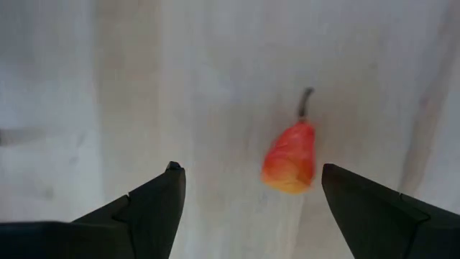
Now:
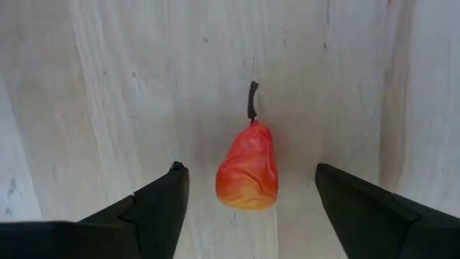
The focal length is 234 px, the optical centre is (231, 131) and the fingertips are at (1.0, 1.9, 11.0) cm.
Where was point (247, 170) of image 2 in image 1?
[289, 159]
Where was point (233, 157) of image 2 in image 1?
[280, 147]
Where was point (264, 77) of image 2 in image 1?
[318, 83]
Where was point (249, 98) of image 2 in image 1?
[301, 100]
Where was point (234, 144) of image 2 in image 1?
[282, 136]
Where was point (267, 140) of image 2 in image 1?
[312, 136]
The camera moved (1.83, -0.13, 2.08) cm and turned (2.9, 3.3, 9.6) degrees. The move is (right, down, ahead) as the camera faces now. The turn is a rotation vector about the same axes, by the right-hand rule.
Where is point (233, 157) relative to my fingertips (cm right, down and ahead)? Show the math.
Same point in image 1: (280, 147)
Lens distortion: small
Without the rotation = (280, 147) rotated by (-2.9, -3.3, -9.6) degrees = (269, 151)
Disparity in x = 269 - 233 = 36 px
Pixels from centre = 269 - 231 = 38 px
Depth = (focal length · move right - pixels from centre · move ahead) / disparity = (234 · 1.83 - 38 · 2.08) / 36 = (428.22 - 79.04) / 36 = 349.18 / 36 = 9.7 cm
Right of the camera = (x - centre x) · depth / focal length = (233 - 231) · 9.7 / 234 = 0.1 cm
Down from the camera = (y - centre y) · depth / focal length = (157 - 131) · 9.7 / 234 = 1.1 cm
From the fingertips = (right, down, depth) - fingertips = (0.1, 1.1, 9.7) - (1.0, 1.9, 11.0) = (-0.9, -0.8, -1.3) cm
Between the fingers? maybe
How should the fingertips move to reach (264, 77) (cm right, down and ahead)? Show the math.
Same point in image 1: (318, 83)
Lens distortion: small
Without the rotation = (318, 83) rotated by (-2.9, -3.3, -9.6) degrees = (294, 84)
Disparity in x = 294 - 264 = 30 px
Pixels from centre = 294 - 231 = 63 px
Depth = (focal length · move right - pixels from centre · move ahead) / disparity = (234 · 1.83 - 63 · 2.08) / 30 = (428.22 - 131.04) / 30 = 297.18 / 30 = 9.9 cm
Right of the camera = (x - centre x) · depth / focal length = (264 - 231) · 9.9 / 234 = 1.4 cm
Down from the camera = (y - centre y) · depth / focal length = (77 - 131) · 9.9 / 234 = -2.3 cm
From the fingertips = (right, down, depth) - fingertips = (1.4, -2.3, 9.9) - (1.0, 1.9, 11.0) = (0.4, -4.2, -1.1) cm
Between the fingers? no
